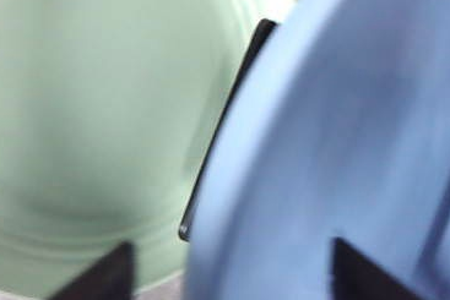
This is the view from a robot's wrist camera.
In the left-right direction, the green plate at x=54, y=20 is displaced from the claw by 8 cm to the left.
The lateral and vertical move bringing the gripper in line with the blue plate at x=389, y=124 is 5 cm to the right and 1 cm up.
The along-axis distance from the fingertips to the blue plate at x=389, y=124 works out to 6 cm.
Looking through the camera, the green plate at x=54, y=20 is about 24 cm away.
For the arm to point straight at the green plate at x=54, y=20, its up/down shift in the gripper's own frame is 3 cm up.
